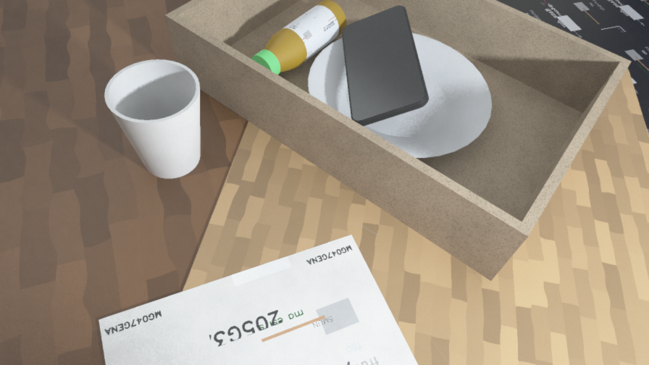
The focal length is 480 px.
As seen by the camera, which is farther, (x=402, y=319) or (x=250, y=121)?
(x=250, y=121)

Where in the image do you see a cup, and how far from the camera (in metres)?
(156,100), 0.432 metres

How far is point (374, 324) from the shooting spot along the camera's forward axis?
0.371 metres

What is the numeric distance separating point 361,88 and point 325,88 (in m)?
0.046

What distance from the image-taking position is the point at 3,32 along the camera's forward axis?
21.33 inches

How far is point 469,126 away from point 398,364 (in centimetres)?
24.7

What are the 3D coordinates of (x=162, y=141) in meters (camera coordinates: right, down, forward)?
(-0.132, -0.033, 0.388)

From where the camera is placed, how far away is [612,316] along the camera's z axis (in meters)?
0.389

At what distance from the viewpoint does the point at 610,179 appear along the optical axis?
0.477 m

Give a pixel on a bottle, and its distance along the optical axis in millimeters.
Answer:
[303,38], 509 millimeters

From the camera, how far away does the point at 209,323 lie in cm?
36.1

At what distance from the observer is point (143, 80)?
0.414m

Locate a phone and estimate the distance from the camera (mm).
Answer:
(382, 67), 476 mm

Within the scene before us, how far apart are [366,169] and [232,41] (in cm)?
25.0

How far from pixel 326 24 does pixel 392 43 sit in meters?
0.084

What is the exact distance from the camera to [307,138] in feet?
1.441

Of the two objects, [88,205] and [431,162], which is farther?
[431,162]

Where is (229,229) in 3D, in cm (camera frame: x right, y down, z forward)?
(-8.2, 4.1, 41.1)

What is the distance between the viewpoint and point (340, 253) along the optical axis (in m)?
0.405

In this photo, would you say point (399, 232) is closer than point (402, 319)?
No
